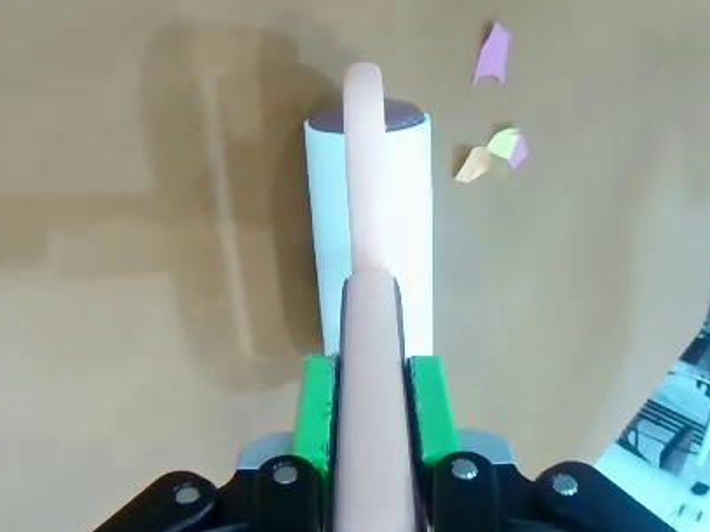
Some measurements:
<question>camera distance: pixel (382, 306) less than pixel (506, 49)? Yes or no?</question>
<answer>yes</answer>
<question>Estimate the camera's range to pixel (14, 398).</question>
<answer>0.175 meters</answer>
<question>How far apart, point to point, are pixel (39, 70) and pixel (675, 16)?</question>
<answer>0.510 meters</answer>
